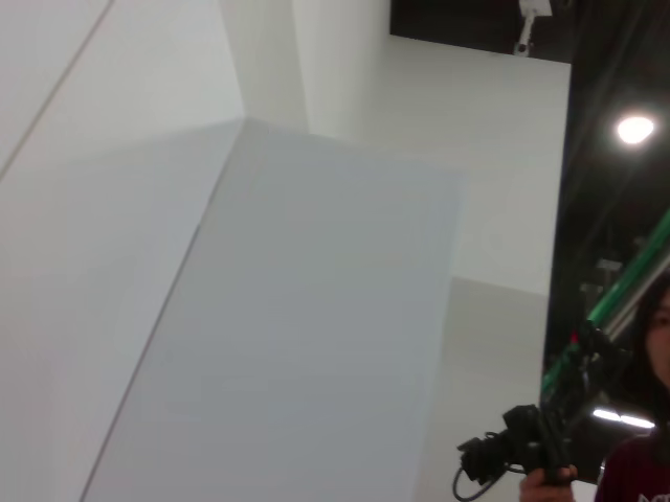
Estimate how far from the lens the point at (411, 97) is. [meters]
2.609 meters

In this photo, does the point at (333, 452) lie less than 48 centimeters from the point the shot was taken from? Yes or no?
no

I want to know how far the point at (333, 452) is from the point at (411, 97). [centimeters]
202.3 centimeters

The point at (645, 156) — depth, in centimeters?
421.3 centimeters

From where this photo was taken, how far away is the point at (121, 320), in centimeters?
80.7 centimeters

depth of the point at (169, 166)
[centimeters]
86.2 centimeters

